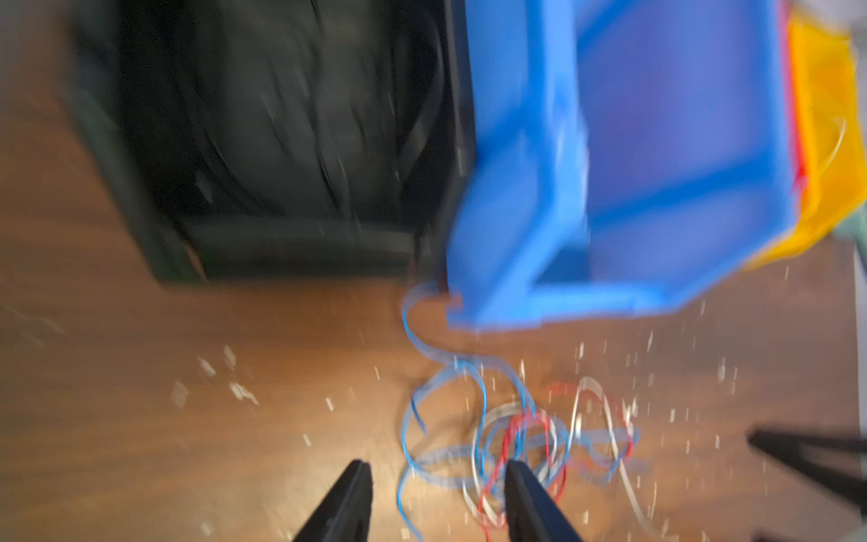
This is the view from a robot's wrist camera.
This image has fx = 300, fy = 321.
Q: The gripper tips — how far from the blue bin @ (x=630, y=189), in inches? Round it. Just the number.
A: 8
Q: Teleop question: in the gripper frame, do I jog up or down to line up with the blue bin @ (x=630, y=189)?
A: up
